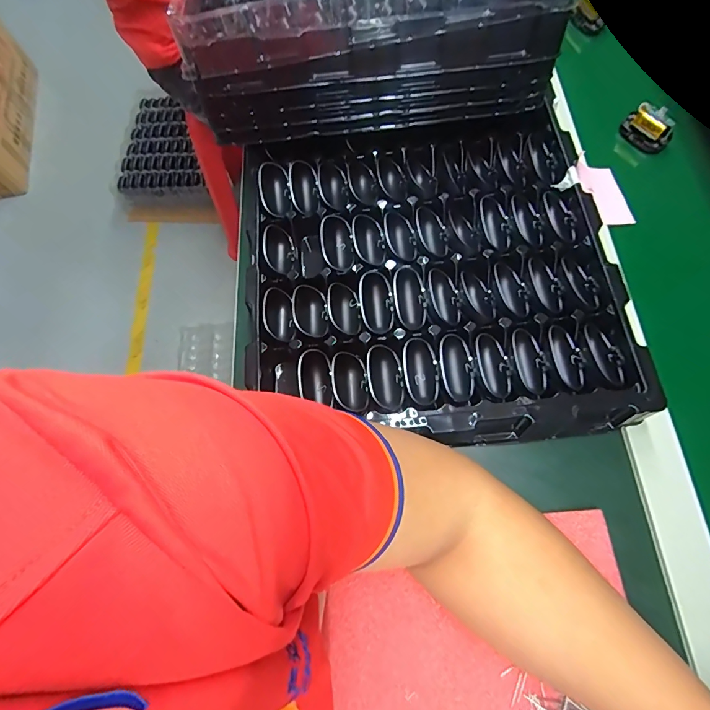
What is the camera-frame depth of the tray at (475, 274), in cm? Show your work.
Edges: (235, 361), (654, 363)
Physical size across the line of sight ~ 40.2 cm
Apparent size = sqrt((654 - 235)**2 + (363 - 361)**2) = 419 px
Focal length ~ 400 px
Distance = focal length * physical size / apparent size = 400 * 40.2 / 419 = 38.4 cm
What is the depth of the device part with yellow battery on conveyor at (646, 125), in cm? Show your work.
Edges: (666, 107), (630, 145)
Physical size across the line of sight ~ 5.8 cm
Apparent size = sqrt((666 - 630)**2 + (145 - 107)**2) = 52 px
Distance = focal length * physical size / apparent size = 400 * 5.8 / 52 = 44.6 cm
